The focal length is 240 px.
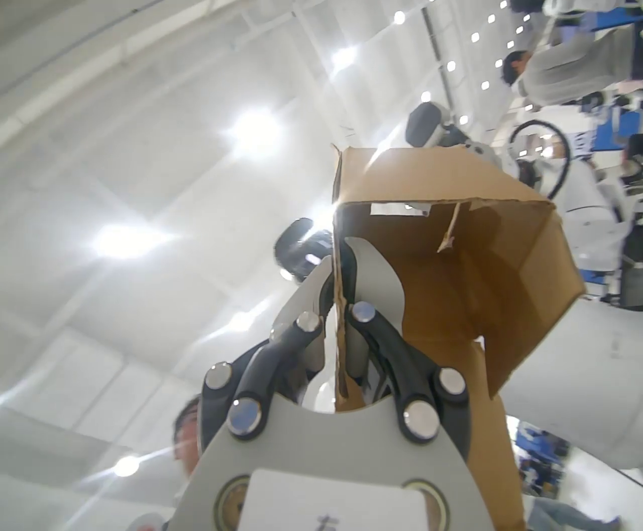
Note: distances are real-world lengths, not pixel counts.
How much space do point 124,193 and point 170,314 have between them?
204.3cm

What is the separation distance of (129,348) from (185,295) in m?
1.322

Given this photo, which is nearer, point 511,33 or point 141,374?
point 141,374

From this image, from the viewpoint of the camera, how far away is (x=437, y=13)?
14.554 feet

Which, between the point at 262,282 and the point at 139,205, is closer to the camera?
the point at 139,205

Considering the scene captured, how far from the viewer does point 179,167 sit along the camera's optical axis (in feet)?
11.561

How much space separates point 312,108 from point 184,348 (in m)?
4.816

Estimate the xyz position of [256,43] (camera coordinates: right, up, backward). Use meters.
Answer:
(-1.133, 3.288, -3.565)

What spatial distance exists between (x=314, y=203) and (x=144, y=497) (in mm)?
5559

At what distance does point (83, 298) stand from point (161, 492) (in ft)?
10.713

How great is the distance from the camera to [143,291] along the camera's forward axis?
147.18 inches

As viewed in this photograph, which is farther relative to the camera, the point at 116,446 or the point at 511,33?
the point at 511,33

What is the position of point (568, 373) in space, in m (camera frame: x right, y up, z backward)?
(0.334, -0.166, -0.315)

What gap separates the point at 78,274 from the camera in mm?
3183

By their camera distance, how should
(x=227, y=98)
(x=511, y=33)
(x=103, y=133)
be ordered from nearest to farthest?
1. (x=103, y=133)
2. (x=227, y=98)
3. (x=511, y=33)

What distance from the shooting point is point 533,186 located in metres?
0.273

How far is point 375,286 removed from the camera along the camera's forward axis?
0.102 metres

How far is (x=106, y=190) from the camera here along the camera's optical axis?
10.366 feet

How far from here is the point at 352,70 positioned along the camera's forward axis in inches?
162.55

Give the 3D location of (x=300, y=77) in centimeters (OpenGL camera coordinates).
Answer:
(-46.5, 294.5, -390.8)

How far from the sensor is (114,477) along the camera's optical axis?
3.417 metres

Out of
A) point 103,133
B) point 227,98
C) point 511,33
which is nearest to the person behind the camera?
point 103,133
